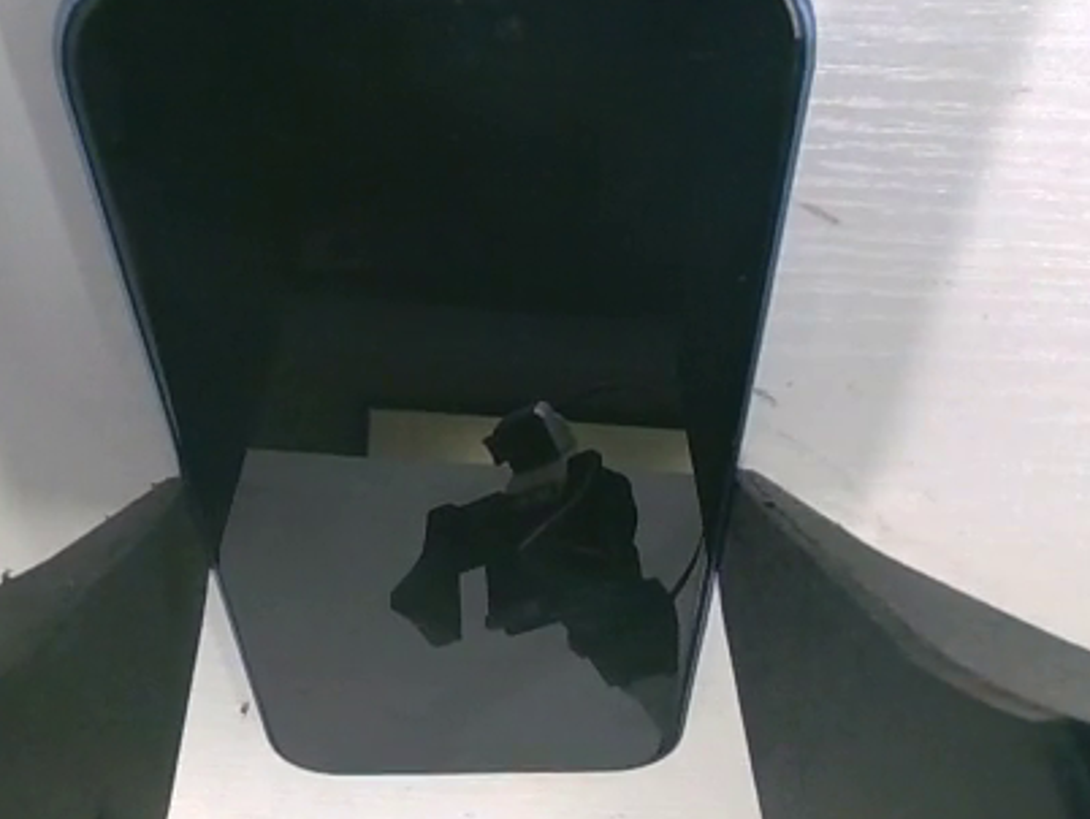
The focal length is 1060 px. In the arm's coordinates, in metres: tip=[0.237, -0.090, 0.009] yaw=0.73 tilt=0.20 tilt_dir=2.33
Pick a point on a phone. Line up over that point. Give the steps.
Phone: pixel (443, 183)
Spot straight below the gripper: (462, 492)
Error right in the image ≈ -0.001 m
Error up in the image ≈ 0.056 m
Image right, in the arm's axes = (cos(yaw), sin(yaw)) = (cos(0.73), sin(0.73)) = (0.745, 0.667)
Image up, in the arm's axes = (-sin(yaw), cos(yaw)) = (-0.667, 0.745)
Move = error right × image right + error up × image up = -0.001 × (0.745, 0.667) + 0.056 × (-0.667, 0.745) = (-0.038, 0.041) m
Target = tip + move = (0.237, -0.090) + (-0.038, 0.041) = (0.199, -0.049) m
Length of the move = √((-0.038)² + 0.041²) = 0.056 m
Lined up to begin with (within 0.02 m)? 0.056 ≥ 0.02, so no
